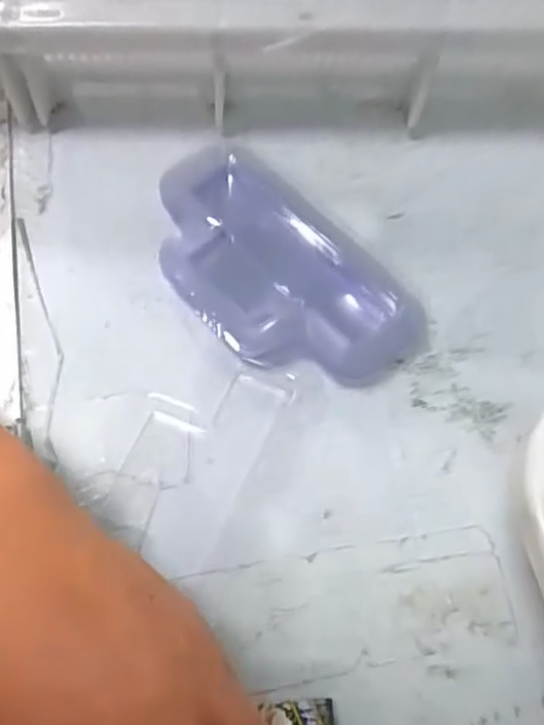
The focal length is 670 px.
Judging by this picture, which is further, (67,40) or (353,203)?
(353,203)

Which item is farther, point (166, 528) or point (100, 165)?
point (100, 165)

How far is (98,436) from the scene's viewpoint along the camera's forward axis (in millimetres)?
278

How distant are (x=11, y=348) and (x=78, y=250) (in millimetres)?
61

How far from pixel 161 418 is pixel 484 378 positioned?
0.467 feet

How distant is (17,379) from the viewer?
0.948ft

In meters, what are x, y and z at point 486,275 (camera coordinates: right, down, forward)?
(0.101, -0.040, 0.332)

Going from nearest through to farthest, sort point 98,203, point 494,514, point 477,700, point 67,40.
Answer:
point 477,700 → point 494,514 → point 67,40 → point 98,203

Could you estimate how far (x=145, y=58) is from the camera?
0.34 m

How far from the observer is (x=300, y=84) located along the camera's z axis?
0.36 m

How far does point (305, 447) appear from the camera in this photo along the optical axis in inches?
11.18

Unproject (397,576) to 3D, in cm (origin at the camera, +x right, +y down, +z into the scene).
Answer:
(4.8, 8.3, 25.9)

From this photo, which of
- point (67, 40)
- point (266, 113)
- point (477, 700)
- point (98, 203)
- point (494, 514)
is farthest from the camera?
point (266, 113)

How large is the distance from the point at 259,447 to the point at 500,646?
0.12 metres

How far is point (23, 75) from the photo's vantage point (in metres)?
0.33

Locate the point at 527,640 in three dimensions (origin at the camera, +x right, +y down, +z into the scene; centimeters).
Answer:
(9.4, 10.3, 25.1)

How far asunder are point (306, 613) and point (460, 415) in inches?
4.24

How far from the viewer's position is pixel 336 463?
28.1 centimetres

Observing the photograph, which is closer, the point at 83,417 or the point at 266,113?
the point at 83,417

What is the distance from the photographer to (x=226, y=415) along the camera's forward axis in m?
0.29

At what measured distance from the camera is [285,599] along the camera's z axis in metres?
0.25

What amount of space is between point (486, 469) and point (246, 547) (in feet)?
0.34

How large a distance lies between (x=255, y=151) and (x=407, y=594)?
22.7 centimetres
